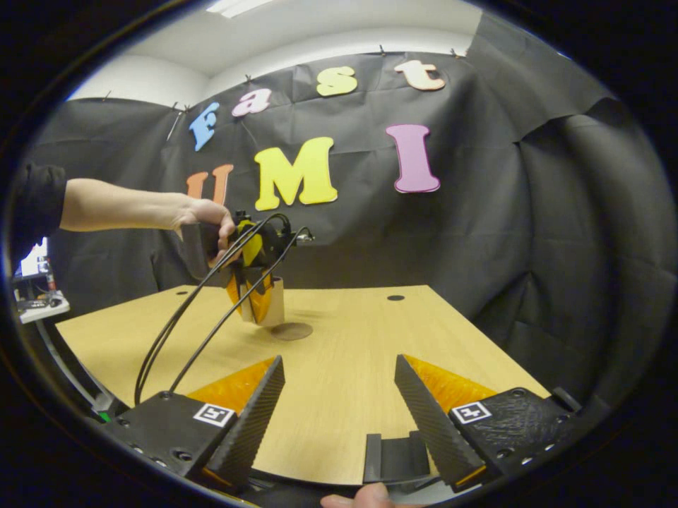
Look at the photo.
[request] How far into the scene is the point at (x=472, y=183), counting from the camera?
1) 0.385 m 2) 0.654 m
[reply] 2)
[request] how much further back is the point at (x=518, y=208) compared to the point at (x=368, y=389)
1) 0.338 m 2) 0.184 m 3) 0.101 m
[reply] 1)
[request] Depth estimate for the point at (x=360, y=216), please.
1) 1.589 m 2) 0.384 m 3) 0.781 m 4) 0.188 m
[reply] 3)
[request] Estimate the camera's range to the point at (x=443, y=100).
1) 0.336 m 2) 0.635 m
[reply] 2)
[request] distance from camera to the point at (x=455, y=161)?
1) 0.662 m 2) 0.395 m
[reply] 1)
